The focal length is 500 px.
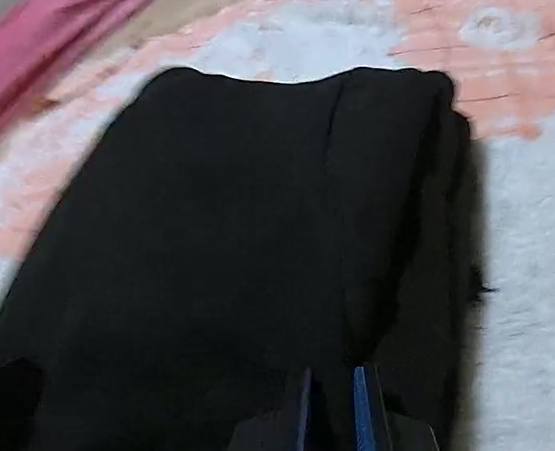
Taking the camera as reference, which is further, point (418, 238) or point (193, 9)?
point (193, 9)

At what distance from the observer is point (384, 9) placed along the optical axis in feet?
1.344

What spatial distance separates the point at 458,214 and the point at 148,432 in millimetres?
137

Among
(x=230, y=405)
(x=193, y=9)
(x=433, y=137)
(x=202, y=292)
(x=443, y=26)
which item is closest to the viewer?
(x=230, y=405)

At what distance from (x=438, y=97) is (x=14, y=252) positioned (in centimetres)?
32.4

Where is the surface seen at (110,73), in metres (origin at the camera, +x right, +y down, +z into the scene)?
(-0.220, -0.199, 0.602)

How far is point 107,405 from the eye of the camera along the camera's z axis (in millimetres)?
135

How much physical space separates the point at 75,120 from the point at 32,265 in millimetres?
362

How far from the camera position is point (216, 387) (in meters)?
0.123

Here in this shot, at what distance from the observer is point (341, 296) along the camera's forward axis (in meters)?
0.137

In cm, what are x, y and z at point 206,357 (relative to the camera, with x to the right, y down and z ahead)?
(-1.9, 3.5, 12.9)

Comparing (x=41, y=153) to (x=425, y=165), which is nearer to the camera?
(x=425, y=165)

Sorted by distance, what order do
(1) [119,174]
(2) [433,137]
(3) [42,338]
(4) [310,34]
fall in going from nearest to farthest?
(3) [42,338] → (2) [433,137] → (1) [119,174] → (4) [310,34]

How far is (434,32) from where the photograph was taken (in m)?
0.346

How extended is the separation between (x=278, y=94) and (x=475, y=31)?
0.196 metres

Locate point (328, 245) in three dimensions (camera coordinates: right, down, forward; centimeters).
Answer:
(1.6, 0.6, 15.2)

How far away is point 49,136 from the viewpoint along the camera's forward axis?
0.527 m

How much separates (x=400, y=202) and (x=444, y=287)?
3.2 centimetres

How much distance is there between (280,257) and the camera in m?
0.151

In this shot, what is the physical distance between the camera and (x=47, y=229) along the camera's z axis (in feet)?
0.741

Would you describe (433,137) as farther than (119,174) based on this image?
No

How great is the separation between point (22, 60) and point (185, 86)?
645 mm

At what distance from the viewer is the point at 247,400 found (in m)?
0.117
